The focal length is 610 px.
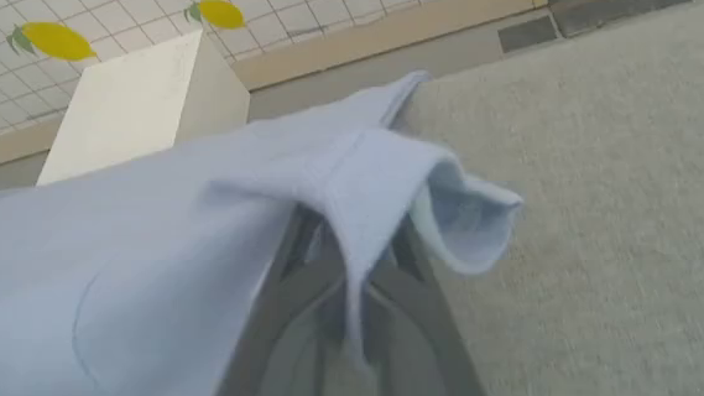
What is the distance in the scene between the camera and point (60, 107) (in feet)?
3.046

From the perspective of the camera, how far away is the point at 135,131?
0.724 metres

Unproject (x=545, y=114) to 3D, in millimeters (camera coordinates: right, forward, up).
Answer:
(85, 267, 36)

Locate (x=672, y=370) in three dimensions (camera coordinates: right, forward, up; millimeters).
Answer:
(97, 194, -52)

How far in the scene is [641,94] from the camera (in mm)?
257

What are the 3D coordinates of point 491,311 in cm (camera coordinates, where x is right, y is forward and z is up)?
(5.0, 22.5, -4.0)

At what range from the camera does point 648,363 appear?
0.649 feet

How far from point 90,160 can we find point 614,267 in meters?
0.654

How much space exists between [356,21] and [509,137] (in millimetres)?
562

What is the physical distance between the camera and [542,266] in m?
0.228

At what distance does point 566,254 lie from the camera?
22.7 centimetres

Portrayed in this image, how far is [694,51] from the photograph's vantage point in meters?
0.262

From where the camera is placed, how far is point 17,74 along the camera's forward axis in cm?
87.0

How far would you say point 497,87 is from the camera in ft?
0.946
